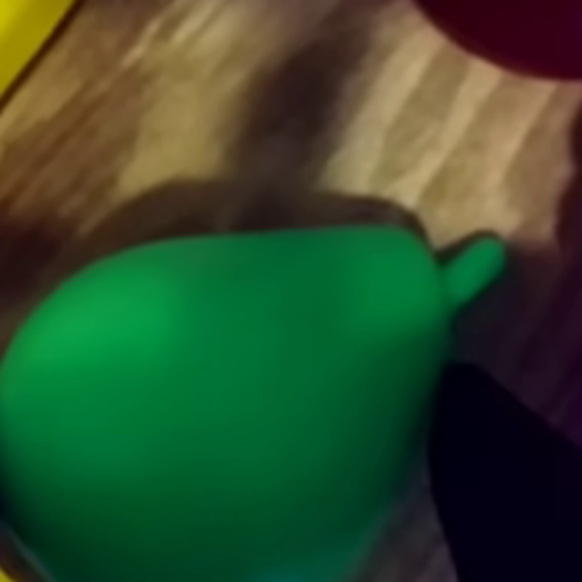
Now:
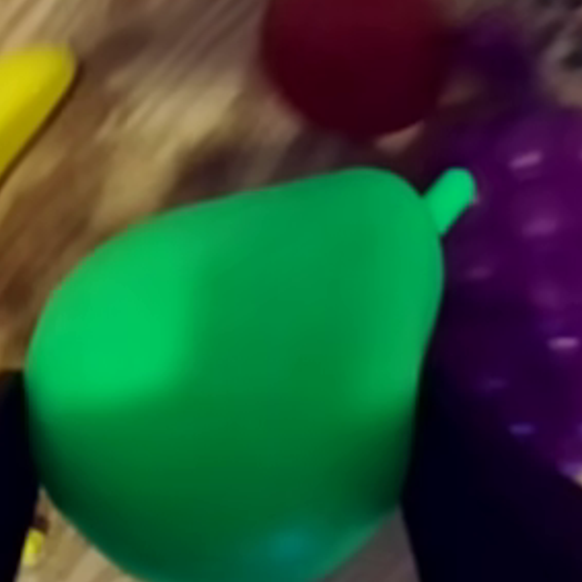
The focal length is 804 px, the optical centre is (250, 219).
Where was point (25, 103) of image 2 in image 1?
[18, 14]
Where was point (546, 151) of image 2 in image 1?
out of view
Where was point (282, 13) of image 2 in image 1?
out of view
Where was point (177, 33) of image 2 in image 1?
out of view
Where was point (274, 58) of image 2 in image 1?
out of view
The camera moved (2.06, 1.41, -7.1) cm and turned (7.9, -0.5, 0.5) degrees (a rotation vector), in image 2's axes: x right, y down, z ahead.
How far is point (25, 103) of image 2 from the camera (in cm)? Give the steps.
In image 1: (18, 14)
Lens distortion: too large to triangulate
Depth by eye ~ 20.6 cm
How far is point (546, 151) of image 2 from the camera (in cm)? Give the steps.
In image 1: out of view, so can't triangulate
Depth by eye ~ 15.9 cm
